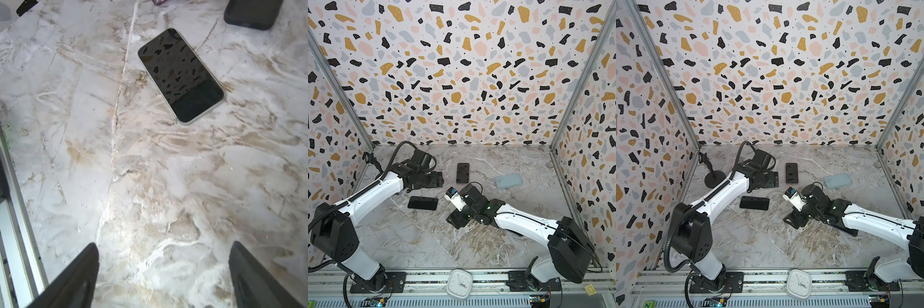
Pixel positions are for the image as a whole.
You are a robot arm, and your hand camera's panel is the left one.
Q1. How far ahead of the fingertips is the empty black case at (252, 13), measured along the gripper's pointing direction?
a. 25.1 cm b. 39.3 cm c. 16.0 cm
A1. a.

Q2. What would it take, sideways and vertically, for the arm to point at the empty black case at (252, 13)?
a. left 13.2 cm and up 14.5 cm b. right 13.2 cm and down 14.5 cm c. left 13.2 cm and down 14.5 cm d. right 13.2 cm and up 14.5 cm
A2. d.

